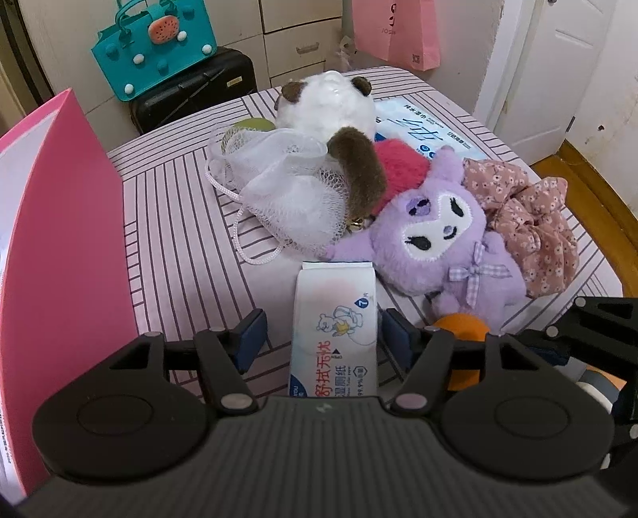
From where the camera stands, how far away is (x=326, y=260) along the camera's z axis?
17.0cm

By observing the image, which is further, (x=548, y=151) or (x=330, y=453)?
(x=548, y=151)

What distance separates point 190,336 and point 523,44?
92.8 cm

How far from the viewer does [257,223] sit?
0.647 feet

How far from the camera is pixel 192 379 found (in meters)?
0.141

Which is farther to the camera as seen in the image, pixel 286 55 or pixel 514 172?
pixel 286 55

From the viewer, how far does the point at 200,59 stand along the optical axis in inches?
24.14

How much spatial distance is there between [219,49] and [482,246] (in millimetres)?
866

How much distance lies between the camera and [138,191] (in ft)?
0.717

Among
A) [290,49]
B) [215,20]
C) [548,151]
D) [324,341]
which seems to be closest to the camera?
[324,341]

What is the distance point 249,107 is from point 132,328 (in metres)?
0.236

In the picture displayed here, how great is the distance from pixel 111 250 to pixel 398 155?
0.199m

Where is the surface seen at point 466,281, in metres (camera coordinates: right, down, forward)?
(0.076, 0.019, 0.143)

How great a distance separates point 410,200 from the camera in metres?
0.161

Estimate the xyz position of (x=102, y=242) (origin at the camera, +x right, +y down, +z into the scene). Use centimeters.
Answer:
(-13.7, -0.2, 14.9)

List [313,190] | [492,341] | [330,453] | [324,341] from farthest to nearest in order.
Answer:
1. [313,190]
2. [324,341]
3. [492,341]
4. [330,453]

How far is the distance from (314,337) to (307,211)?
6.5 centimetres

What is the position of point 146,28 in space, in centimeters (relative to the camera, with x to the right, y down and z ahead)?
(-40.1, -50.1, 45.2)

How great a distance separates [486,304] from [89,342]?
19.6 centimetres

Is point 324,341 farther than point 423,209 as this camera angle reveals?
No

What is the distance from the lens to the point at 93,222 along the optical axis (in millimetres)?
143

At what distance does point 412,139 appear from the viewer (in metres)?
0.213

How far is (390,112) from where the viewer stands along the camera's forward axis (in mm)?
246
